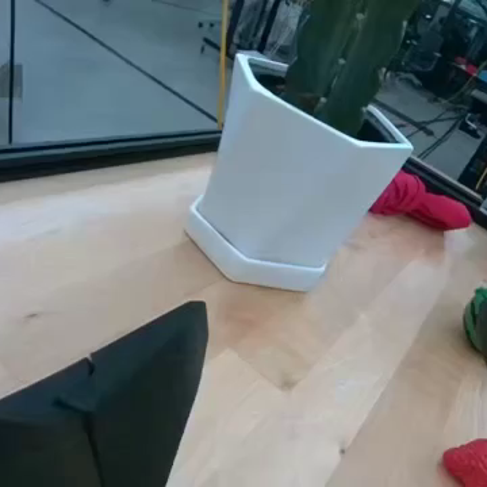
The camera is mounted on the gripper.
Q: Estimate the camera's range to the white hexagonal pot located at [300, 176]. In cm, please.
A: I'd estimate 28.7 cm.
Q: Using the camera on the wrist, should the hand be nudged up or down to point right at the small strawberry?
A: In the picture, down.
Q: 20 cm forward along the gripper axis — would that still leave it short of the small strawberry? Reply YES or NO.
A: NO.
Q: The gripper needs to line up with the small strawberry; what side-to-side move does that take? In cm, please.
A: Roughly 9.3 cm right for the small strawberry.
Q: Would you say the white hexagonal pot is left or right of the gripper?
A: The answer is left.
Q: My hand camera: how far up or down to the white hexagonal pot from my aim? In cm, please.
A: Go 0.1 cm up.
